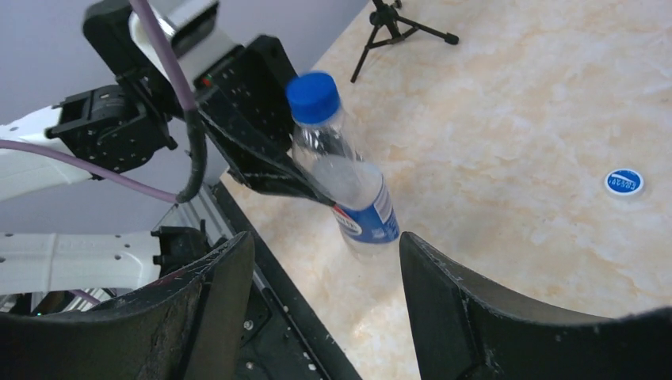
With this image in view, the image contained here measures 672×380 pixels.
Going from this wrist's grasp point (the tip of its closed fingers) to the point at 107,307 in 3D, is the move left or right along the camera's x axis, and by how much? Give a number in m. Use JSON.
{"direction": "left", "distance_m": 0.044}

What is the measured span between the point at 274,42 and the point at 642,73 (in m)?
0.40

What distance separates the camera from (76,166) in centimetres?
29.5

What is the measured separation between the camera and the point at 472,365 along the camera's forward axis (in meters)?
0.07

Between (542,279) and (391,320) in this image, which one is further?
(391,320)

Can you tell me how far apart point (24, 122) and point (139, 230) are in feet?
1.62

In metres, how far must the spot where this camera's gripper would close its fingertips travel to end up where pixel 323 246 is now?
0.36

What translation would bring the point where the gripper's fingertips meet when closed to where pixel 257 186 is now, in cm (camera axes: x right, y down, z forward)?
(-6.2, -2.5, 14.2)

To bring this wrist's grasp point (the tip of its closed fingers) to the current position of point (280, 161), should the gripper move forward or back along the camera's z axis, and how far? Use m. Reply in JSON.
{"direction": "forward", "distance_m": 0.103}

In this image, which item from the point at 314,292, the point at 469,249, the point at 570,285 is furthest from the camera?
the point at 314,292

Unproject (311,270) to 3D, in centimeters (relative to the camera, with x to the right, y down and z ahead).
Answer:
(-3.5, 11.2, 49.4)

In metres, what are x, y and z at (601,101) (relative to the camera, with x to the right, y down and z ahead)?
(0.300, -0.103, 0.384)

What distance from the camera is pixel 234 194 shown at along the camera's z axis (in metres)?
0.67

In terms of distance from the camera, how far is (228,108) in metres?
0.24

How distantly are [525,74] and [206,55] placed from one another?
1.328 feet

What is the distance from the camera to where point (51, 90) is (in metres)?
0.54

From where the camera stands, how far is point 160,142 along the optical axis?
316 mm

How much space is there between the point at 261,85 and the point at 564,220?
327 millimetres

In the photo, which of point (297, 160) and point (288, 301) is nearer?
point (297, 160)

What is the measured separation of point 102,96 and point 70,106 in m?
0.03

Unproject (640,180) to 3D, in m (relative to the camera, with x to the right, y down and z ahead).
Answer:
(0.288, -0.012, 0.320)

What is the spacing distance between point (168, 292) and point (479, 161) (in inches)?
16.44

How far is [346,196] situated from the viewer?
254 millimetres

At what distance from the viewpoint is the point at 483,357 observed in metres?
0.07

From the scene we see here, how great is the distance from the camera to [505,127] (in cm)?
43.1

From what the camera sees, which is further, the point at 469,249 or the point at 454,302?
the point at 469,249

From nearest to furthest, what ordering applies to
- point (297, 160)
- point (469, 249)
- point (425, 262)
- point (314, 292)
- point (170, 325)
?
1. point (170, 325)
2. point (425, 262)
3. point (297, 160)
4. point (469, 249)
5. point (314, 292)
